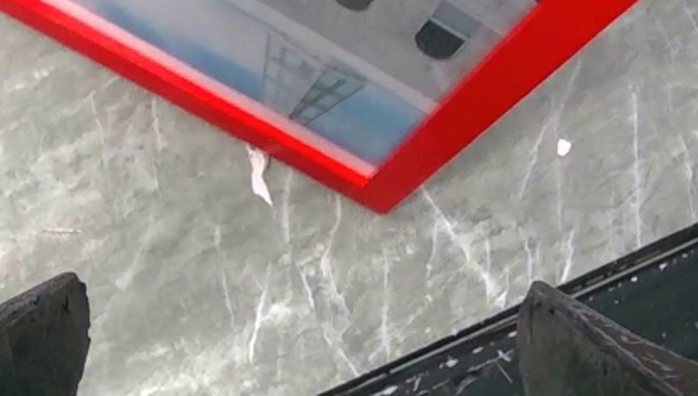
Tell me: the spot at [617, 300] or the spot at [462, 134], which is nearer the camera?
Options: the spot at [462, 134] | the spot at [617, 300]
the spot at [462, 134]
Tell me: the spot at [627, 227] or the spot at [340, 137], which is nearer the camera?
Options: the spot at [340, 137] | the spot at [627, 227]
the spot at [340, 137]
Tell me: the spot at [671, 139] or the spot at [122, 295], which is nearer the camera?
Options: the spot at [122, 295] | the spot at [671, 139]
the spot at [122, 295]
what is distance of the spot at [195, 60] to the camera
Options: 17 centimetres | 34 centimetres
34 centimetres
